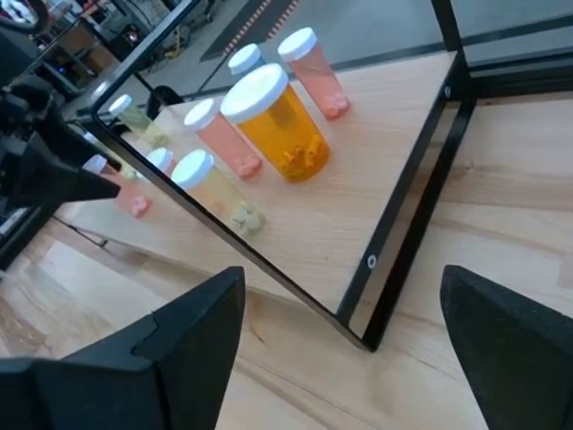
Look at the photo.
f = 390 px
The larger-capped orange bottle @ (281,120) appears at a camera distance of 211 mm.
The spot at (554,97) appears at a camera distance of 244 mm.
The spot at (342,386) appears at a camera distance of 216 mm.
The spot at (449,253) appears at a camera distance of 222 mm.
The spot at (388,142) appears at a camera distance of 215 mm.
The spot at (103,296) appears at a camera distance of 370 mm.
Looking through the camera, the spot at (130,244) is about 325 mm away.
